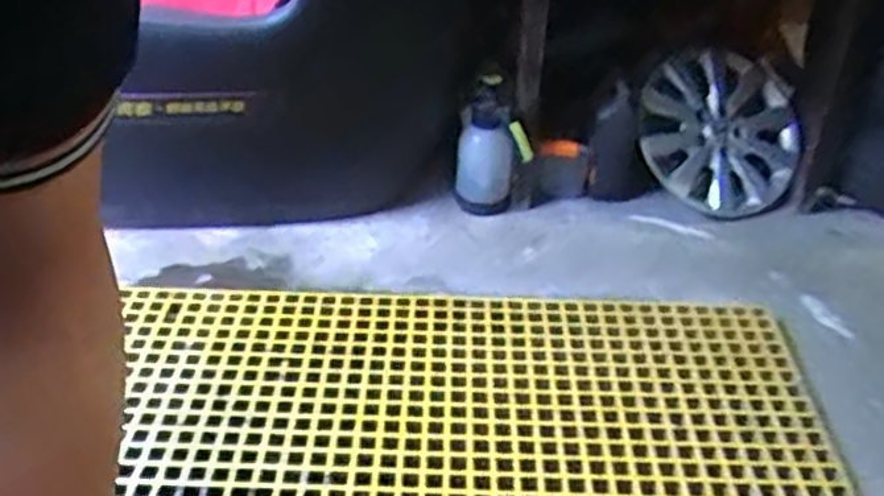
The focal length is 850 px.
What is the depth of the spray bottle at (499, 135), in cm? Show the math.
Endpoints: (499, 73), (485, 215)
True size ≈ 33.5 cm
Size in the image = √((499 − 485)² + (215 − 73)²) = 143 px
Distance = focal length × true size ÷ size in the image = 850 × 33.5 ÷ 143 = 199.1 cm
